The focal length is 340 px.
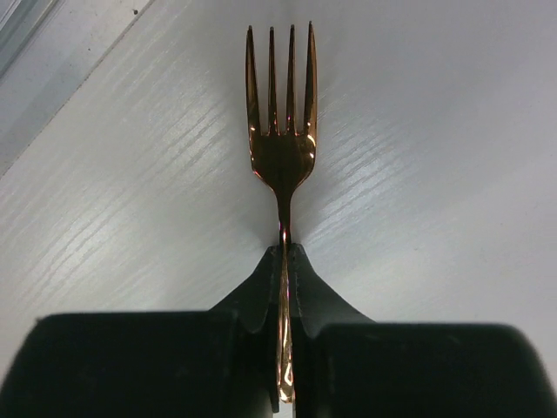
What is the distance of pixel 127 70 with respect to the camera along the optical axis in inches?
4.05

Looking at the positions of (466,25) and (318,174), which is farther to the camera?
(318,174)

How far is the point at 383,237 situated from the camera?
0.14 m

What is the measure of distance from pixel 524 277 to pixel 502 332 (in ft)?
0.49

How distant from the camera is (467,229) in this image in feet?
0.45

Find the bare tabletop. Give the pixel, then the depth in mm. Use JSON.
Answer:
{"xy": [435, 130], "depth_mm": 114}

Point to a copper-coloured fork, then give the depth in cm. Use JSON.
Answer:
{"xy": [283, 158], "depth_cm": 11.4}

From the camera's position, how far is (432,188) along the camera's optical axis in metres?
0.13

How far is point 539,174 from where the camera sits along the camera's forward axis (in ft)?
0.41

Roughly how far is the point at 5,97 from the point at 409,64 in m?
0.13

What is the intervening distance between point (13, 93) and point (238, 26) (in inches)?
3.02

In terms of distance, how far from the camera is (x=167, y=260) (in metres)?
0.14

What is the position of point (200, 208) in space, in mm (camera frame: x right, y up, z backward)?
(-32, 0, -130)

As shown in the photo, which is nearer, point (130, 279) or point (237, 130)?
point (237, 130)

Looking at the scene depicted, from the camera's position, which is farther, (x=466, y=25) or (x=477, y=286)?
(x=477, y=286)

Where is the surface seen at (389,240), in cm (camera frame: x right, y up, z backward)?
(4.4, -1.3, -14.0)

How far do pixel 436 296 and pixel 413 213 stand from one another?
0.167 ft

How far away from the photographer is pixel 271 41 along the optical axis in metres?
0.10

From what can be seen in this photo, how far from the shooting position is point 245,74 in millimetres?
102
